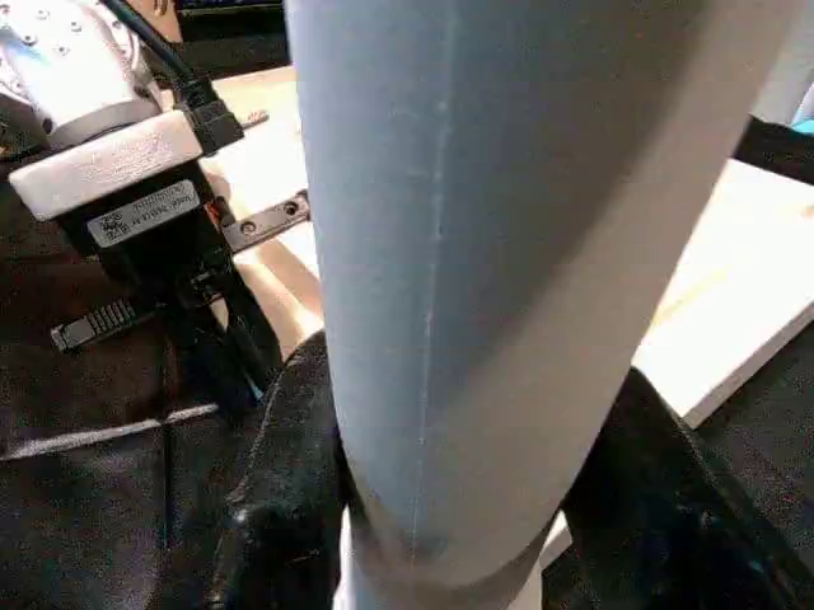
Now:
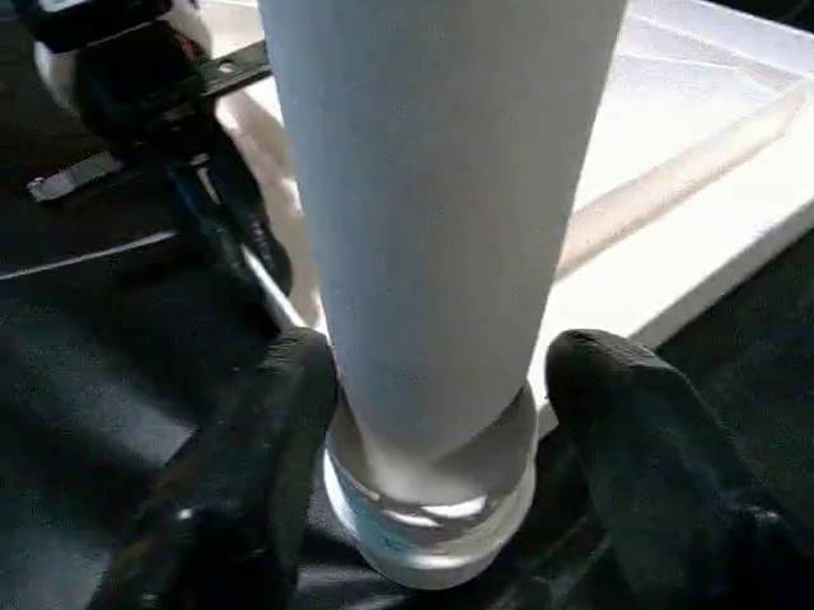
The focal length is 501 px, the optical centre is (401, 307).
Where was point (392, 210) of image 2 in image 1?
moved
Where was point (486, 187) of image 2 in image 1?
moved
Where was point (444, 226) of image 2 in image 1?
moved
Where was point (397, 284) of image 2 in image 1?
moved
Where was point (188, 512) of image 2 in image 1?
on the gripper
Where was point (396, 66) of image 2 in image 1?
moved
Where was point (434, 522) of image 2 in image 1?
out of view
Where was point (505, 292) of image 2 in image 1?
moved
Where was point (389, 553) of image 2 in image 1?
out of view
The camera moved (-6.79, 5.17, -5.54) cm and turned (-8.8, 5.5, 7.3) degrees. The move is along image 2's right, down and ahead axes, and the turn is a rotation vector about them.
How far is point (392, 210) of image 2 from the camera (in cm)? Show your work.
Same point in image 1: it moved, so can't triangulate
Estimated depth: about 6.1 cm
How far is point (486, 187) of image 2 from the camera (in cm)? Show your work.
Same point in image 1: it moved, so can't triangulate
Estimated depth: about 5.8 cm
